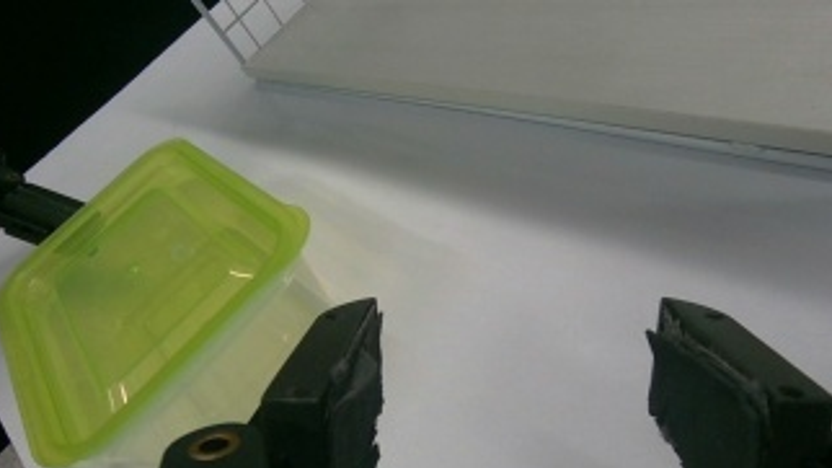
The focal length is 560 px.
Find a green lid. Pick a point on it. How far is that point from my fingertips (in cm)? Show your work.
Where the fingertips would meet: pixel (513, 342), depth ≈ 11.2 cm
Green lid: pixel (117, 303), depth ≈ 24.7 cm
Forward = object depth - fingertip depth = 24.7 - 11.2 = 13.5 cm
Right of the fingertips ≈ -16.4 cm
Down from the fingertips ≈ -0.9 cm
Distance = √(forward² + right² + down²) = √(13.5² + (-16.4)² + (-0.9)²) = 21.3 cm
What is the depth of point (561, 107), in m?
0.229
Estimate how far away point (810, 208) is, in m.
0.175
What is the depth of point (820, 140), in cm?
17.3
